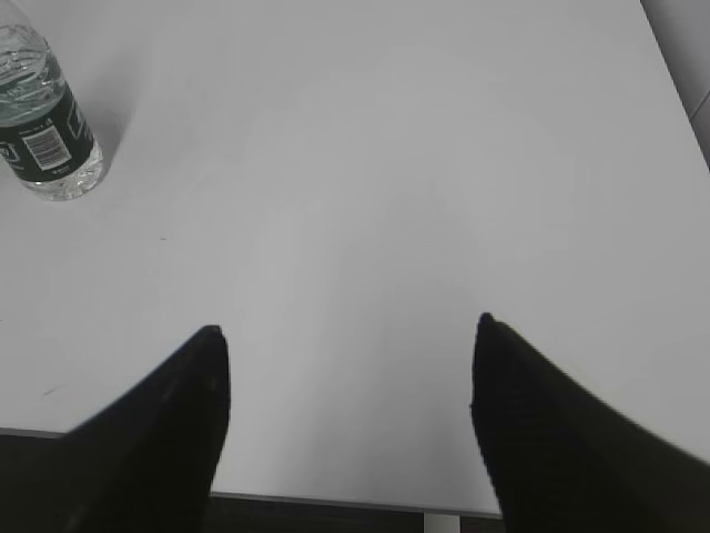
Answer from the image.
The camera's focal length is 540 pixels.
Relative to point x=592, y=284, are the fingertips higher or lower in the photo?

Lower.

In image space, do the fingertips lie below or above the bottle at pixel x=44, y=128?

Below.

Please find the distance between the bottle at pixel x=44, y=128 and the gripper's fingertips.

Roughly 327 mm.

